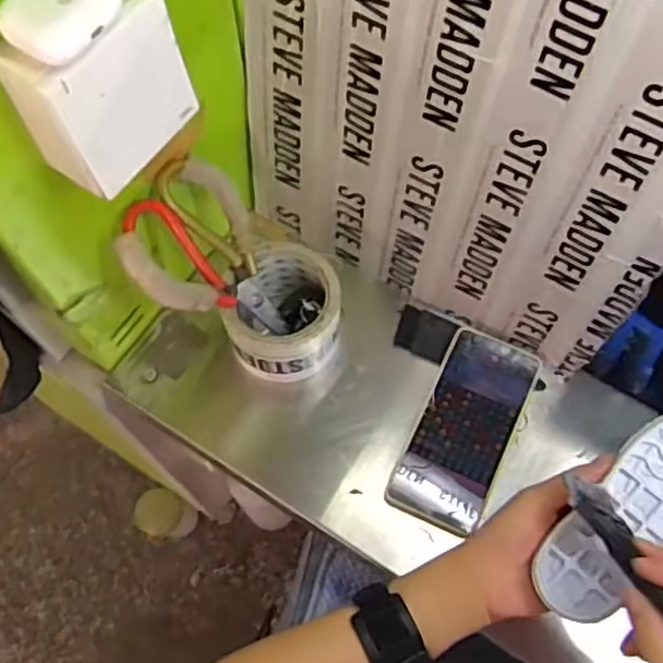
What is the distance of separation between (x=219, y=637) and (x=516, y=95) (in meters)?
1.077

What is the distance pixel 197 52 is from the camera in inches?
20.19

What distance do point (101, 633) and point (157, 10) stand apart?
1116 mm

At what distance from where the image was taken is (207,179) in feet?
1.838

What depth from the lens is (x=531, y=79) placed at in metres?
0.434

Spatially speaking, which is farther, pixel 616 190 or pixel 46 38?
pixel 616 190

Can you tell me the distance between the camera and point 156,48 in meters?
0.404

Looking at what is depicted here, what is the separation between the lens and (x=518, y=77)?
1.439ft

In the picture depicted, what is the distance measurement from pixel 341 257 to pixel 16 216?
30.4 cm

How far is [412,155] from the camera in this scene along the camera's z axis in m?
0.532

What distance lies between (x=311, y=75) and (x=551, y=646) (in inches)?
18.36

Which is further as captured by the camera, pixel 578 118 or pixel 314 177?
pixel 314 177

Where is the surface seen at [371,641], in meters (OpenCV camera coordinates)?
(0.025, 0.193, 0.431)

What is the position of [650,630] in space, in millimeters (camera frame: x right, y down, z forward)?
(173, 162, 371)

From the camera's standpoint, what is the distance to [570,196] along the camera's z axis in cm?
47.5

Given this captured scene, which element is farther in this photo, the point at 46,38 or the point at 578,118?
the point at 578,118

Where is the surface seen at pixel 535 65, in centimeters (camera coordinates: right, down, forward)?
(12.1, -15.6, 42.6)

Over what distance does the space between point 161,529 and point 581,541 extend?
2.831 ft

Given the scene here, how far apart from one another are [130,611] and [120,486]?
22.6 cm

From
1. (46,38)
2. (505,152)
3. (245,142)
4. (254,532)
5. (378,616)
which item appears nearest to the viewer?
(46,38)

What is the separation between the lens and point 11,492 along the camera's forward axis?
1.331 m

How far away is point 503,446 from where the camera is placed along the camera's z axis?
0.579 m

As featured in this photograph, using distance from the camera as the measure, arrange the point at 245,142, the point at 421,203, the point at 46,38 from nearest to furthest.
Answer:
1. the point at 46,38
2. the point at 421,203
3. the point at 245,142
